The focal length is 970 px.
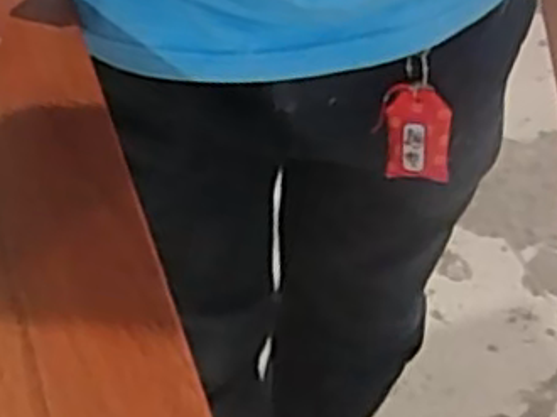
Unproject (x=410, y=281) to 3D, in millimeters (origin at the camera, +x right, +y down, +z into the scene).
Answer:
(121, 66, 883)

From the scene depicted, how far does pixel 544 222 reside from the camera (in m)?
1.655

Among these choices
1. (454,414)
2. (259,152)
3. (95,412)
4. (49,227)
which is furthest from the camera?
(454,414)

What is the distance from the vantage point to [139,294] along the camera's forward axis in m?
0.410

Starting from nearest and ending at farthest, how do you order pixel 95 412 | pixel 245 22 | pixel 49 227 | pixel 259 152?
1. pixel 95 412
2. pixel 49 227
3. pixel 245 22
4. pixel 259 152

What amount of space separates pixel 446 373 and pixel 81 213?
3.521ft

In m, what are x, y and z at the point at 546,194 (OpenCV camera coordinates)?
(0.476, -0.024, 1.695)

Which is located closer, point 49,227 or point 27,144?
point 49,227

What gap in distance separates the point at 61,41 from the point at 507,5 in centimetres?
30.9

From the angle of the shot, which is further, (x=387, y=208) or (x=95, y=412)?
(x=387, y=208)

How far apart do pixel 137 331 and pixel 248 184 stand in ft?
1.135

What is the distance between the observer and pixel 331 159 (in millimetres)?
714

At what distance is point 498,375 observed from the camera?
1.433m

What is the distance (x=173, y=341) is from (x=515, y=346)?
115.9 centimetres

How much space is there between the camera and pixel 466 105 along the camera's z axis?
68.8cm

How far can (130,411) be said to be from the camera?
1.205 ft

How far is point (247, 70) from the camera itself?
64.1 centimetres

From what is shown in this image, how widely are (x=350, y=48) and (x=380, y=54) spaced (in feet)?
0.076

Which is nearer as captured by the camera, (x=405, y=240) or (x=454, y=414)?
(x=405, y=240)

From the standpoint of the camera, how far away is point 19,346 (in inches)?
15.37

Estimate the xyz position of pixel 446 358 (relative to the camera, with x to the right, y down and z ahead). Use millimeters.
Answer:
(253, 227, 1455)

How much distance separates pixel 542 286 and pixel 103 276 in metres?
1.242

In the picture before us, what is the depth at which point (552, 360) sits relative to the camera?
56.83 inches
